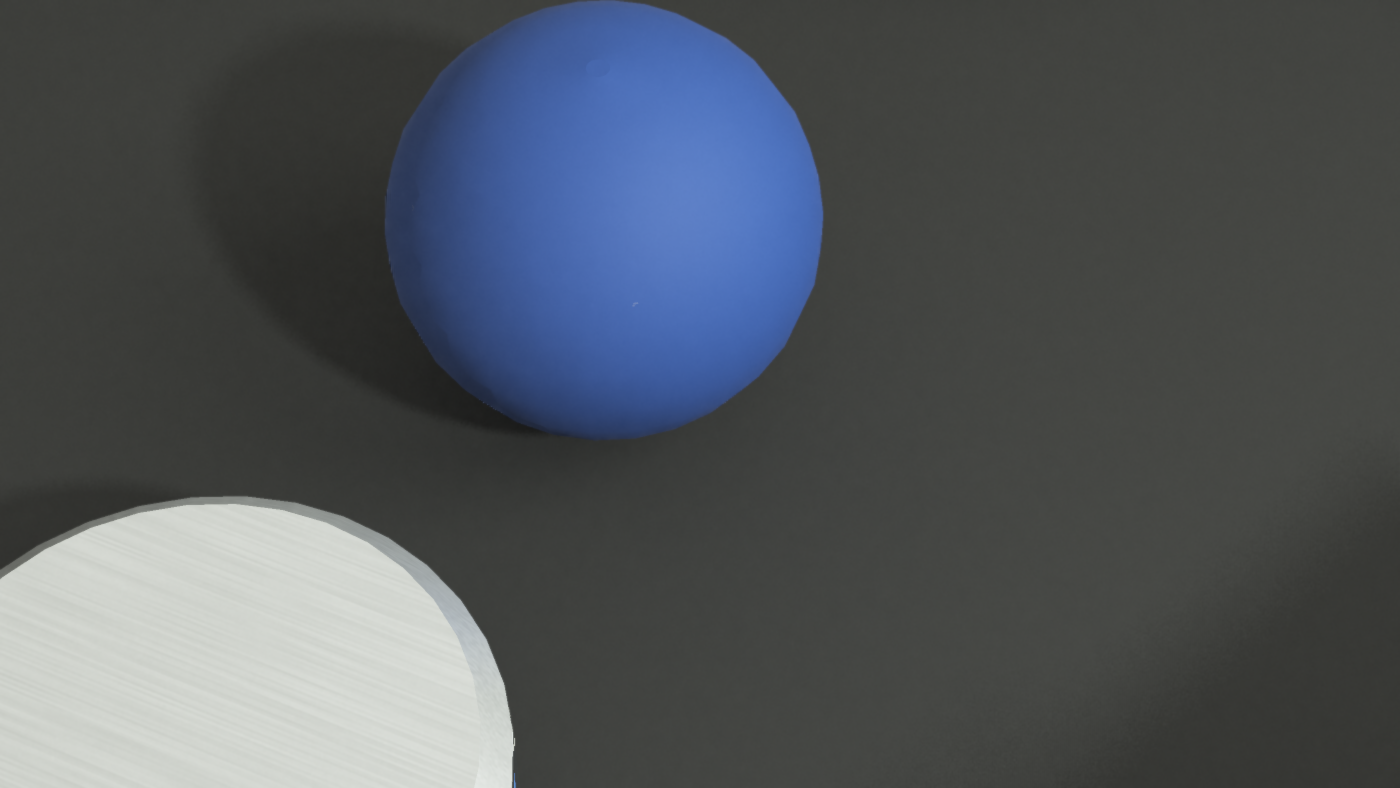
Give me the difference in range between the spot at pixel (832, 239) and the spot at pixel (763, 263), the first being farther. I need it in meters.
roughly 0.064m
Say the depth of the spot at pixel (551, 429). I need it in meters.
roughly 0.361m
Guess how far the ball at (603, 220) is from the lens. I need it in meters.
roughly 0.334m
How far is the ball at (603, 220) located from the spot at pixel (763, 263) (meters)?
roughly 0.026m
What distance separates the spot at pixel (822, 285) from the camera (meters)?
roughly 0.403m
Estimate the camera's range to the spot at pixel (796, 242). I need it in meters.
roughly 0.351m
